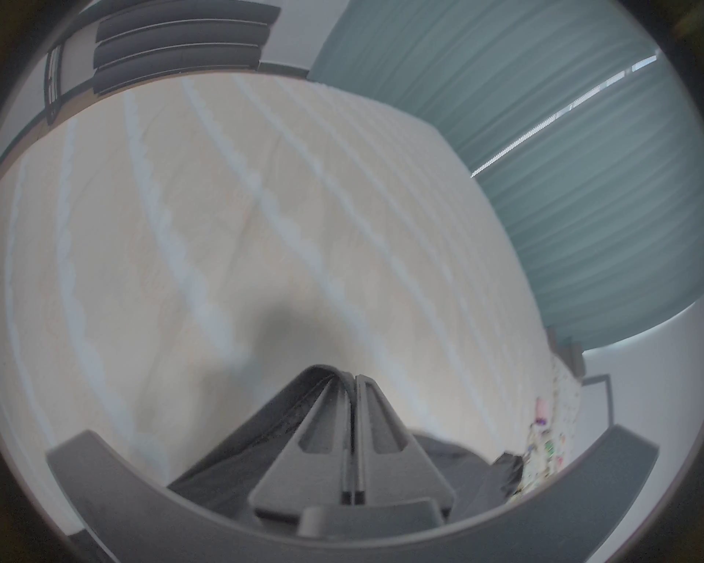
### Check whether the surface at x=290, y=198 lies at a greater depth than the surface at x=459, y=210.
no

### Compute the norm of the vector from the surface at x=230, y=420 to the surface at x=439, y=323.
About 0.210 m.

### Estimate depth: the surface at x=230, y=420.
About 0.079 m from the camera.

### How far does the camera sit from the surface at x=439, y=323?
0.203 m from the camera.

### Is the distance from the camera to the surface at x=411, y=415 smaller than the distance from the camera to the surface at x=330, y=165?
yes

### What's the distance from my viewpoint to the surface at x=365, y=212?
Its depth is about 0.197 m.

